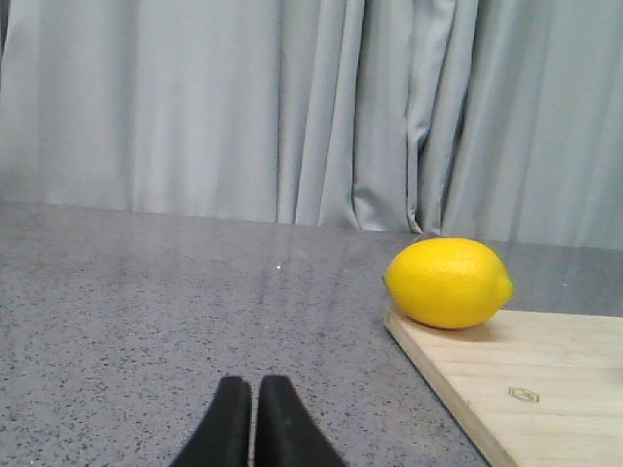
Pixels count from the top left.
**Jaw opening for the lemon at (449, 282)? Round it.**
8cm

